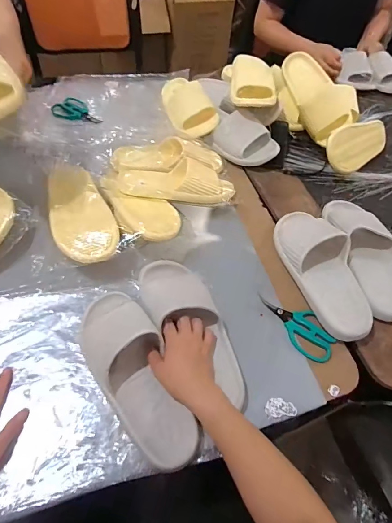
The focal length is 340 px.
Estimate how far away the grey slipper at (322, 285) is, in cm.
60.7
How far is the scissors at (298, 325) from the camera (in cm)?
56.7
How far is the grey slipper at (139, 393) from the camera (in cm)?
48.5
